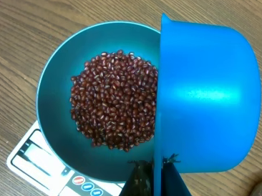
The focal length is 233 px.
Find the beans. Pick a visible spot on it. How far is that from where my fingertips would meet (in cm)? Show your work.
Where the fingertips would meet: at (160, 172), depth ≈ 9.5 cm
Beans: at (112, 106), depth ≈ 27.7 cm
Ahead = object depth - fingertip depth = 27.7 - 9.5 = 18.2 cm
Right of the fingertips ≈ -5.7 cm
Down from the fingertips ≈ -1.3 cm
Total distance = sqrt(ahead^2 + right^2 + down^2) = sqrt(18.2^2 + (-5.7)^2 + (-1.3)^2) = 19.1 cm
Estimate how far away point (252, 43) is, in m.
0.39
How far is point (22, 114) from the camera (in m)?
0.31
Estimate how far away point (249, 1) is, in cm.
39.4
